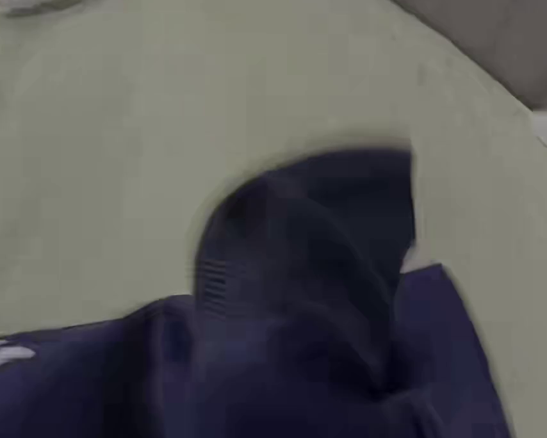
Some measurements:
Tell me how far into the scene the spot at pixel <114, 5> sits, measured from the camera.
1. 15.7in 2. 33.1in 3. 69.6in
1. 15.7in
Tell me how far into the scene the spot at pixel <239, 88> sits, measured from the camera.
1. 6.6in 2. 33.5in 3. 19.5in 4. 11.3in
4. 11.3in
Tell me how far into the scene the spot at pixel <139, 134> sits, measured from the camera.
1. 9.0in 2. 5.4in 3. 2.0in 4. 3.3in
1. 9.0in
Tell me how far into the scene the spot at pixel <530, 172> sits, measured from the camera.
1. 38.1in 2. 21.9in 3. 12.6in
3. 12.6in
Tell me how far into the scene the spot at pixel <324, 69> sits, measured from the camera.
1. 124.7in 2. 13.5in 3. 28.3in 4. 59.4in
2. 13.5in
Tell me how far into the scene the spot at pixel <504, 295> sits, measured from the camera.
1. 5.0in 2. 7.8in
2. 7.8in
